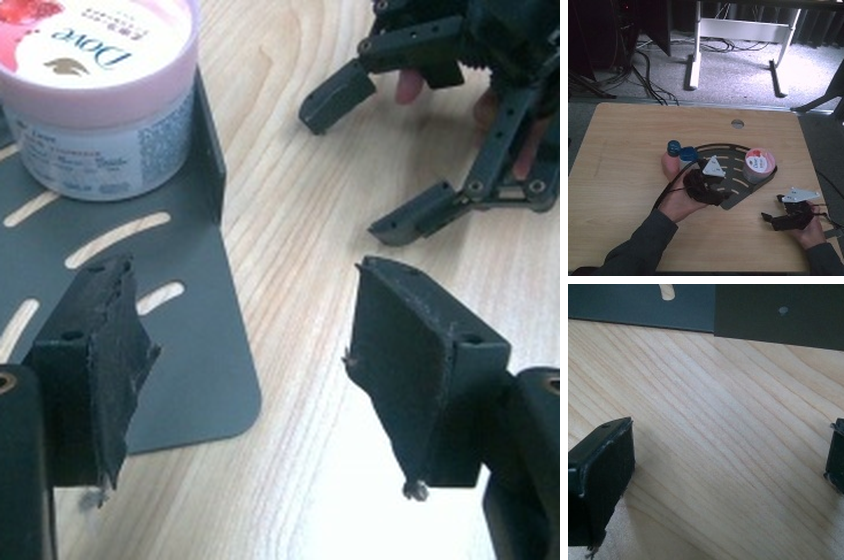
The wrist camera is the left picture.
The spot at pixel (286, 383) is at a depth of 21.6 cm.
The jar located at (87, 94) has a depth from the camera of 18.7 cm.
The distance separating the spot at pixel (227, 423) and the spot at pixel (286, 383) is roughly 3.1 cm.
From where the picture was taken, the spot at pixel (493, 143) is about 23.0 cm away.
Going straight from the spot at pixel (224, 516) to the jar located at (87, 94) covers 16.8 cm.
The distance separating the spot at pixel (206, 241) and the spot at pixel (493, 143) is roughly 13.1 cm.
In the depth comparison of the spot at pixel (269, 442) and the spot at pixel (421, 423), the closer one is the spot at pixel (421, 423).
